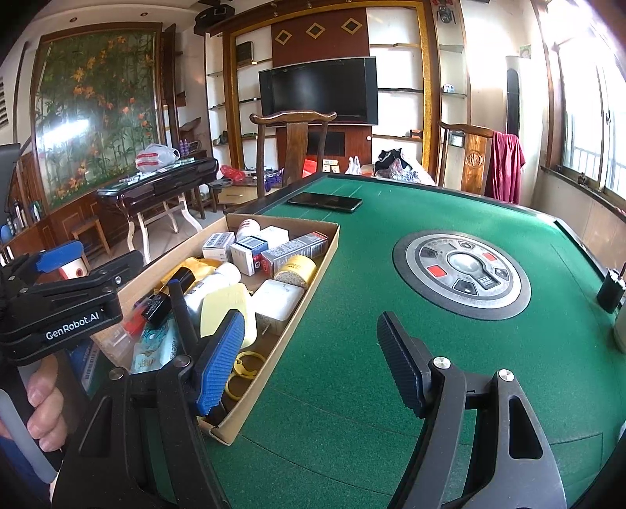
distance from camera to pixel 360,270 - 30 cm
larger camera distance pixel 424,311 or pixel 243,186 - Pixel 243,186
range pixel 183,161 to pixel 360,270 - 182 cm
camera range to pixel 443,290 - 25 cm
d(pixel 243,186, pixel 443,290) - 246 cm
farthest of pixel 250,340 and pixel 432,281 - Pixel 432,281
